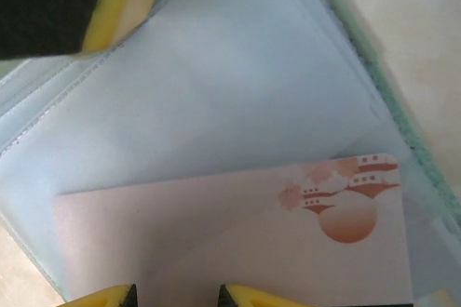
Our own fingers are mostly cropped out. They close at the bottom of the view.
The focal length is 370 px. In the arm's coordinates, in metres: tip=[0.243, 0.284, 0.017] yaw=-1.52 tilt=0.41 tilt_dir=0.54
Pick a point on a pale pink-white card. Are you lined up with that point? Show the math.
Pale pink-white card: at (235, 235)
Where the gripper would land: (183, 296)
Error right in the image ≈ 0.014 m
Error up in the image ≈ 0.017 m
Image right, in the arm's axes = (cos(yaw), sin(yaw)) = (cos(-1.52), sin(-1.52)) = (0.051, -0.999)
Image up, in the arm's axes = (-sin(yaw), cos(yaw)) = (0.999, 0.051)
Move = error right × image right + error up × image up = 0.014 × (0.051, -0.999) + 0.017 × (0.999, 0.051) = (0.018, -0.013) m
Target = tip + move = (0.243, 0.284) + (0.018, -0.013) = (0.261, 0.271) m
Length of the move = √(0.018² + (-0.013)²) = 0.022 m
Lined up (within 0.02 m)? 0.022 ≥ 0.02, so no
